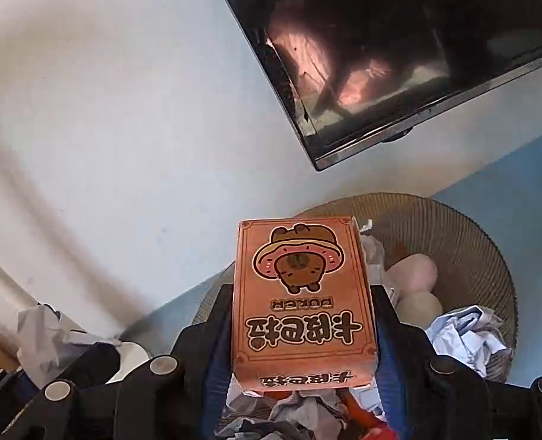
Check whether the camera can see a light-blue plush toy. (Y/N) N
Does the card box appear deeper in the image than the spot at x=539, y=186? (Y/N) N
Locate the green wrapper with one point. This photo doesn't show any green wrapper.
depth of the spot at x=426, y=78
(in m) 0.212 m
